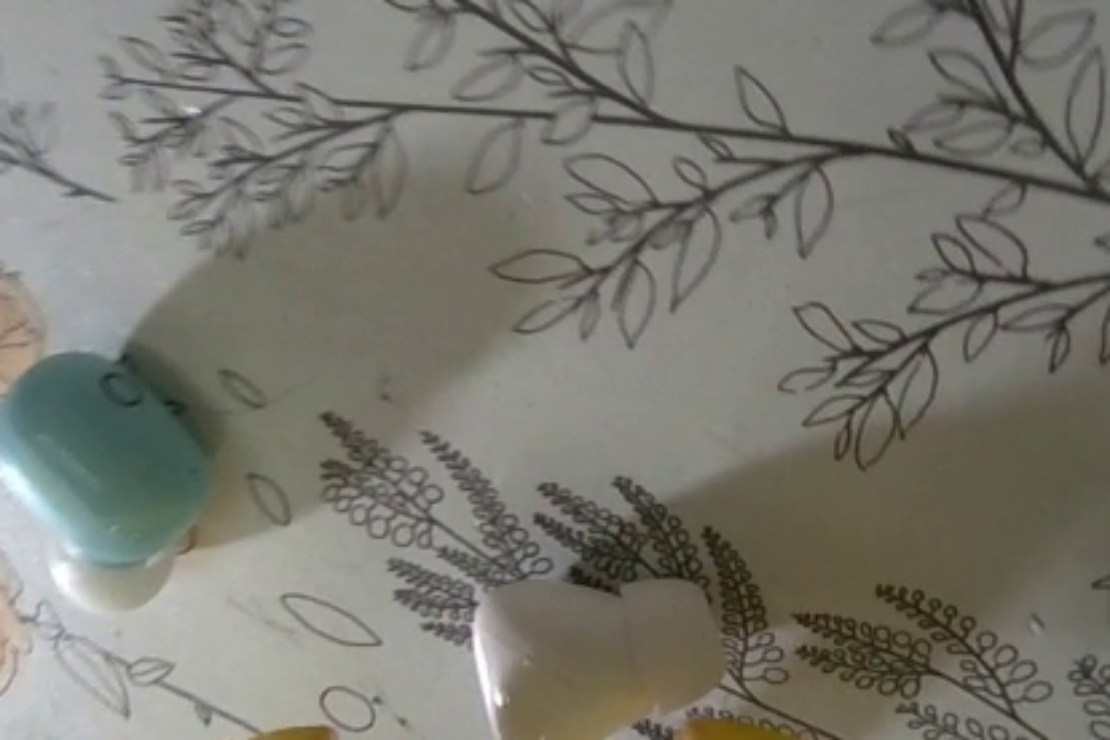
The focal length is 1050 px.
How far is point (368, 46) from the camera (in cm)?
8.9
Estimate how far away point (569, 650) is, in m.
0.094
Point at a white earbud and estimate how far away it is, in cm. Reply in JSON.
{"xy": [585, 676], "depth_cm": 9.3}
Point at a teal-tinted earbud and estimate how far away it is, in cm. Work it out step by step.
Position in the image: (103, 459)
Edge pixels: (48, 356), (164, 577)
Span in pixels = sqrt((164 - 48)^2 + (577 - 356)^2) = 250 px
True span ≈ 2.5 cm
Distance = focal length * true span / span in pixels = 1050 * 2.5 / 250 = 10.5 cm
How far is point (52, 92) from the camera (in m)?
0.098
